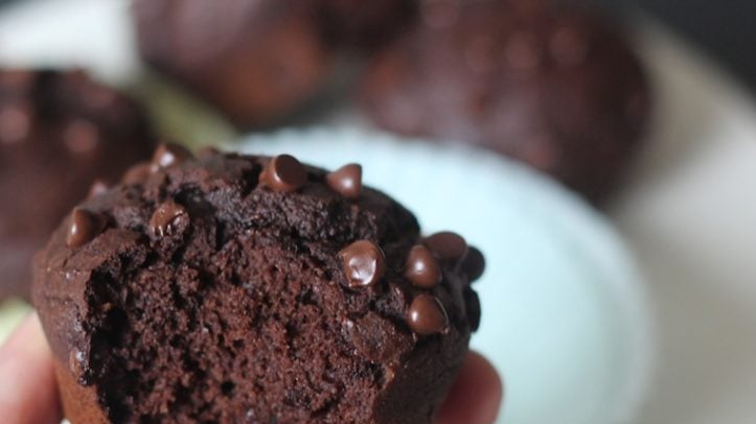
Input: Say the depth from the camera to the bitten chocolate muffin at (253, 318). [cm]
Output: 23.6
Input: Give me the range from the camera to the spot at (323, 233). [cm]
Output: 23.6
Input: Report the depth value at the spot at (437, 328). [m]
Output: 0.230
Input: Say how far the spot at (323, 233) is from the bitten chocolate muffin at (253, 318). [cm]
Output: 1.6
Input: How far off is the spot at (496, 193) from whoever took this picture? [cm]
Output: 35.2
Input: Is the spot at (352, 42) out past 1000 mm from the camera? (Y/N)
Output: N
